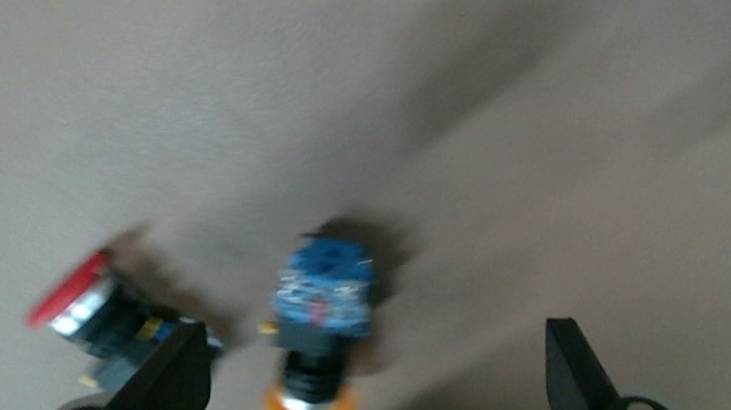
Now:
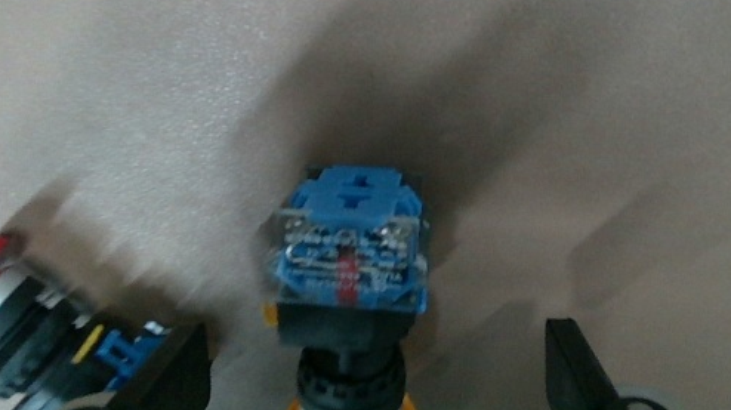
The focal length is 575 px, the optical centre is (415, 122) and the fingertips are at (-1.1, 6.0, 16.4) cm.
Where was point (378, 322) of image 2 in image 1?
[337, 340]
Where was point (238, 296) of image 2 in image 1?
[249, 311]
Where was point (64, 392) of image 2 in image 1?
[136, 359]
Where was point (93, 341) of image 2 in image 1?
[156, 329]
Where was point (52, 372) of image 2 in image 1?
[130, 345]
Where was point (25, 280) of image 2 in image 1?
[116, 284]
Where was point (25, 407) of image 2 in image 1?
[113, 365]
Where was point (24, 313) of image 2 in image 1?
[112, 305]
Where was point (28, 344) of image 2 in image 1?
[116, 325]
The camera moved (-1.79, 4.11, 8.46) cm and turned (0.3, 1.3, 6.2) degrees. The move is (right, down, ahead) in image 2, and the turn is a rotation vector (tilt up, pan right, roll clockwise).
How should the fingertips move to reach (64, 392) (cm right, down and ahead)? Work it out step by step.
In image 1: (136, 359)
Lens distortion: small
With the camera's turn undone = (136, 359) rotated by (-0.3, -1.3, -6.2) degrees = (147, 395)
Disparity in x = 147 − 64 = 83 px
Pixels from centre = 147 − 415 = -268 px
Depth = (focal length × move right − pixels from centre × move ahead) / disparity = (575 × (-1.79) − (-268) × 8.46) / 83 = (-1029.25 − (-2267.28)) / 83 = 1238.03 / 83 = 14.9 cm
Right of the camera = (x − centre x) × depth / focal length = (64 − 415) × 14.9 / 575 = -9.1 cm
Down from the camera = (y − centre y) × depth / focal length = (392 − 122) × 14.9 / 575 = 7.0 cm
Offset = (right, down, depth) − fingertips = (-9.1, 7.0, 14.9) − (-1.1, 6.0, 16.4) = (-8.0, 1.0, -1.5) cm
Between the fingers? no
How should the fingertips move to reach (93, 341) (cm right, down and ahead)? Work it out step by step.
In image 1: (156, 329)
Lens distortion: small
With the camera's turn undone = (156, 329) rotated by (-0.3, -1.3, -6.2) degrees = (164, 362)
Disparity in x = 164 − 93 = 71 px
Pixels from centre = 164 − 415 = -251 px
Depth = (focal length × move right − pixels from centre × move ahead) / disparity = (575 × (-1.79) − (-251) × 8.46) / 71 = (-1029.25 − (-2123.46)) / 71 = 1094.21 / 71 = 15.4 cm
Right of the camera = (x − centre x) × depth / focal length = (93 − 415) × 15.4 / 575 = -8.6 cm
Down from the camera = (y − centre y) × depth / focal length = (341 − 122) × 15.4 / 575 = 5.9 cm
Offset = (right, down, depth) − fingertips = (-8.6, 5.9, 15.4) − (-1.1, 6.0, 16.4) = (-7.5, -0.1, -1.0) cm
Between the fingers? no
